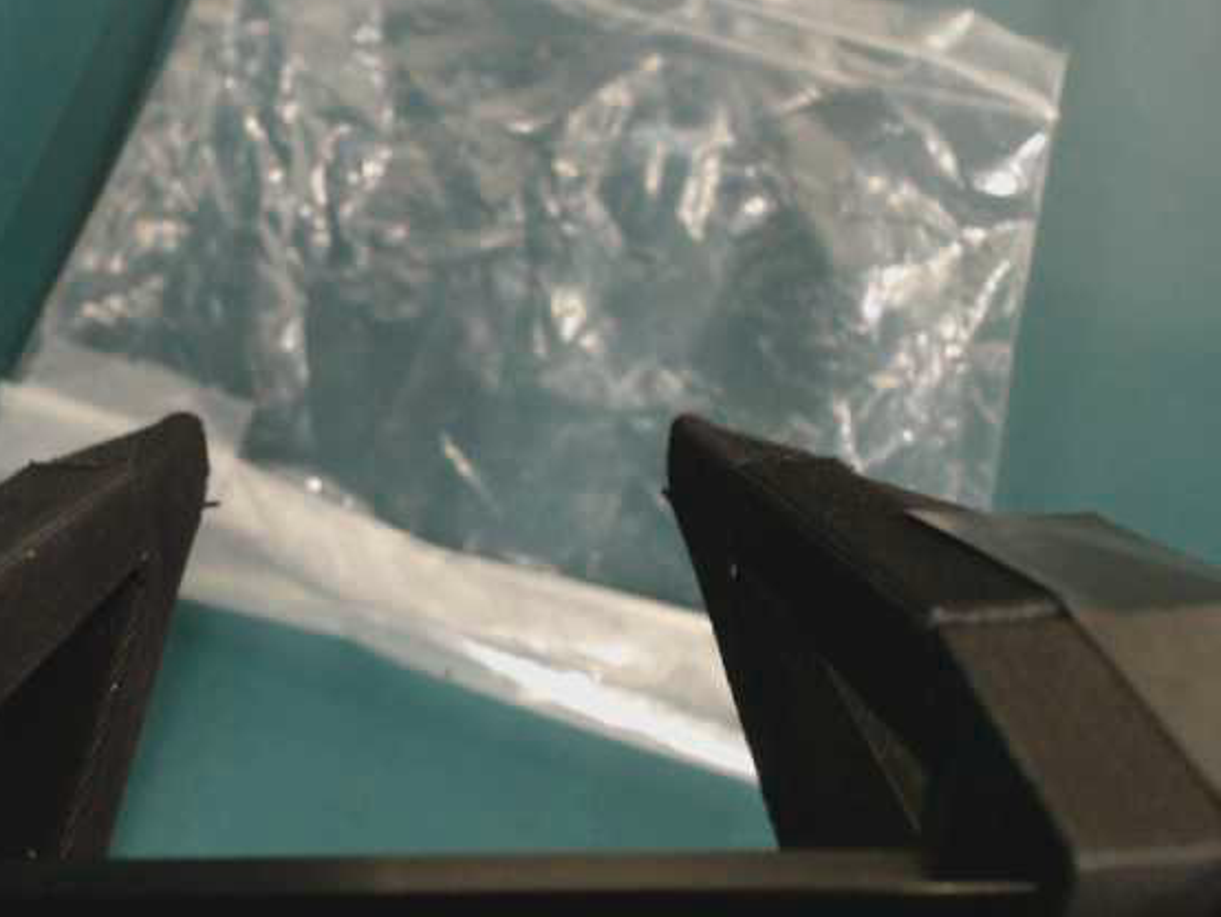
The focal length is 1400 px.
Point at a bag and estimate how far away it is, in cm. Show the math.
Location: (560, 232)
Opposite edges: (124, 152), (998, 442)
Span in the image = √((998 − 124)² + (442 − 152)²) = 921 px
Physical span ≈ 23.9 cm
Depth = focal length × physical span / span in the image = 1400 × 23.9 / 921 = 36.3 cm
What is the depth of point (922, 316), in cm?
37.2
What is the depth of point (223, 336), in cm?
34.8
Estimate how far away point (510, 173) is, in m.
0.375
